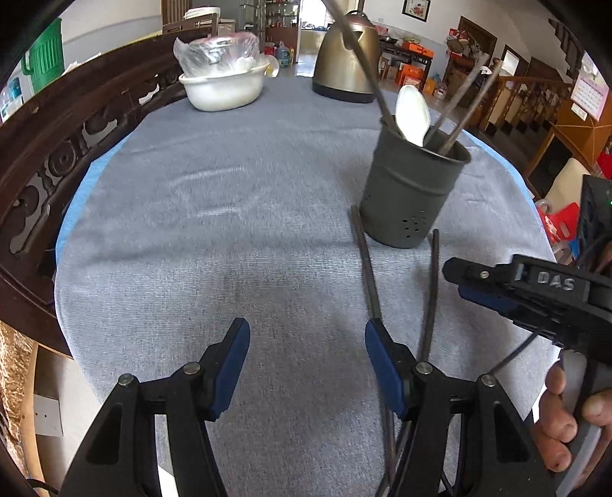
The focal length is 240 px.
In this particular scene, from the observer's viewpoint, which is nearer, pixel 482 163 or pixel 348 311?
pixel 348 311

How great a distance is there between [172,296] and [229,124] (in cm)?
29.9

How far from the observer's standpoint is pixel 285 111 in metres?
0.358

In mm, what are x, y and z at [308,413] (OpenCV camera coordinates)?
(2, 100, 133)

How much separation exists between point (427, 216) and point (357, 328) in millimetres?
106

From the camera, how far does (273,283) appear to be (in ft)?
0.595

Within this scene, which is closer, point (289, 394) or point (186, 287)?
point (289, 394)

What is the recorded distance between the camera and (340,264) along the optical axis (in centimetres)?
19.5

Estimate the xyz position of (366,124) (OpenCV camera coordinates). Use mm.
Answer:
(109, -246, 356)

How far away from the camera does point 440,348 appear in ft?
0.527

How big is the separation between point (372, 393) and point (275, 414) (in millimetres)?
68

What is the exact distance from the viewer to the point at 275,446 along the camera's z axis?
4.68 inches

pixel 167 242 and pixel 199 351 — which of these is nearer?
pixel 199 351

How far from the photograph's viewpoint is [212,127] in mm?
314

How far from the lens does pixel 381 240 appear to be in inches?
8.11

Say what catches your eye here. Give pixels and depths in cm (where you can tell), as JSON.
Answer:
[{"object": "white basin", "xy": [225, 85], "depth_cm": 30.5}, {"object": "carved dark wooden rail", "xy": [58, 152]}, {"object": "white spoon", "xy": [412, 110], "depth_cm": 15.0}, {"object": "dark perforated utensil holder", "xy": [414, 184], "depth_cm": 15.0}, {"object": "bronze kettle", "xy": [345, 60]}]

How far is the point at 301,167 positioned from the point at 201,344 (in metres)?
0.218

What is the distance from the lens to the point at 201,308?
0.165m
